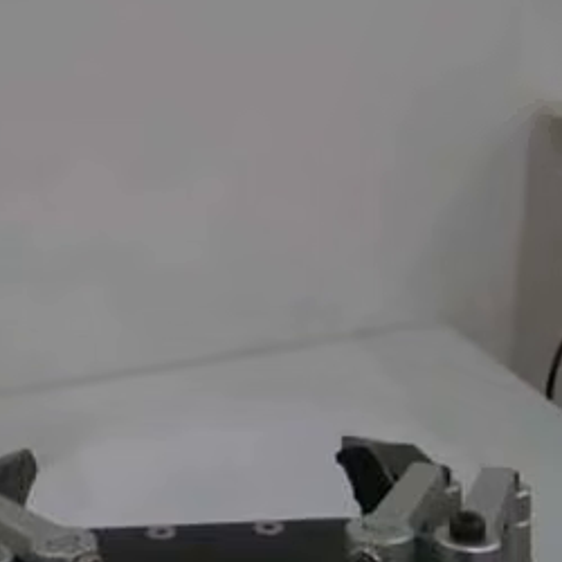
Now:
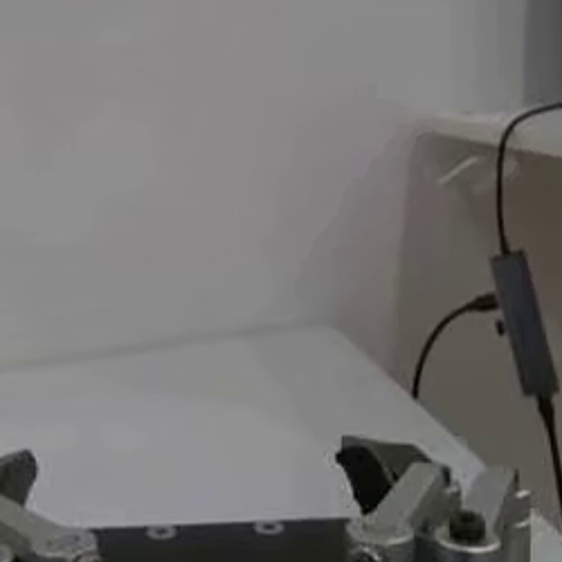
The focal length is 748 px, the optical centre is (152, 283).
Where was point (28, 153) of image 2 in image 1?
[127, 155]
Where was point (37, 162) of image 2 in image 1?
[136, 164]
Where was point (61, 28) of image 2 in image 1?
[159, 23]
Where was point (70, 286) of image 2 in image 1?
[172, 291]
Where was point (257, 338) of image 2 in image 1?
[368, 340]
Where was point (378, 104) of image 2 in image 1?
[495, 87]
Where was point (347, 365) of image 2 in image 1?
[472, 367]
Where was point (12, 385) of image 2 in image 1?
[116, 394]
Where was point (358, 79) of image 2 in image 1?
[473, 62]
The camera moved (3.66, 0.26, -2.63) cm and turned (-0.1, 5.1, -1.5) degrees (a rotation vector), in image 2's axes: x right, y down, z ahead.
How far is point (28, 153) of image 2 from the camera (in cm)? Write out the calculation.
Match in image 1: (127, 155)
Lens distortion: small
Without the rotation = (127, 155) rotated by (0.1, -5.1, 1.5) degrees = (63, 151)
Shift in x = 63 − 28 = 35 px
Pixels from centre = 63 − 152 = -89 px
Depth = (focal length × move right − pixels from centre × move ahead) / shift = (748 × 3.66 − (-89) × (-2.63)) / 35 = (2737.68 − 234.07) / 35 = 2503.61 / 35 = 71.5 cm
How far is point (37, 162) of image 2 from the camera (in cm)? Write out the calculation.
Match in image 1: (136, 164)
Lens distortion: small
Without the rotation = (136, 164) rotated by (0.1, -5.1, 1.5) degrees = (72, 161)
Shift in x = 72 − 37 = 35 px
Pixels from centre = 72 − 152 = -80 px
Depth = (focal length × move right − pixels from centre × move ahead) / shift = (748 × 3.66 − (-80) × (-2.63)) / 35 = (2737.68 − 210.4) / 35 = 2527.28 / 35 = 72.2 cm
